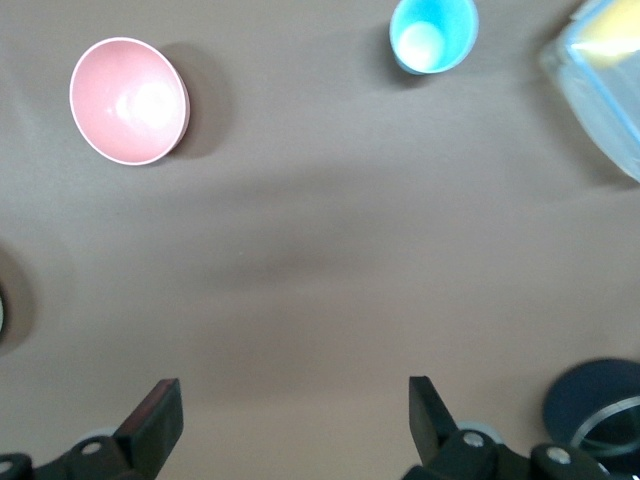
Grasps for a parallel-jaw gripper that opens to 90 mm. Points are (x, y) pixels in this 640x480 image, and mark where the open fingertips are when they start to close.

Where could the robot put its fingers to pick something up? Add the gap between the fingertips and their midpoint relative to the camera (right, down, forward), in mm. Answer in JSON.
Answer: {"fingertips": [[150, 99], [208, 143]], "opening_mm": 87, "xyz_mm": [-174, -146, 470]}

